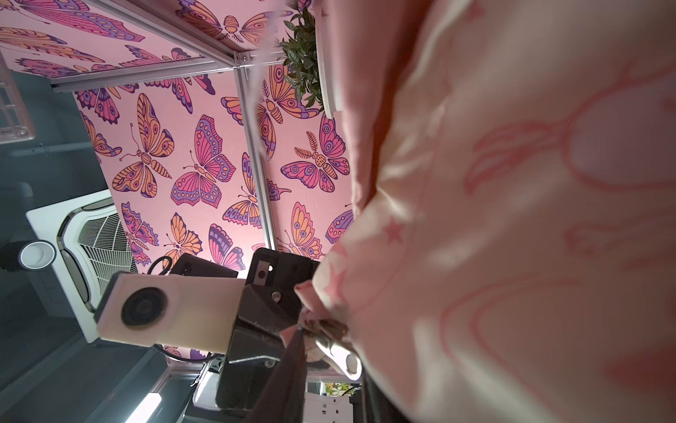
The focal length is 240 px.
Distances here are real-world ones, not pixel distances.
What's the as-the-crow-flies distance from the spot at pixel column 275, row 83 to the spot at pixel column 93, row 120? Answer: That's roughly 60.1 centimeters.
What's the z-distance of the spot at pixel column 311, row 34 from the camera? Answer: 37.7 centimeters.
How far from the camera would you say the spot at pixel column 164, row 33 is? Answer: 40.0 centimeters, roughly.
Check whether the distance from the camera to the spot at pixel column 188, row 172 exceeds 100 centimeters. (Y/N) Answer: N.
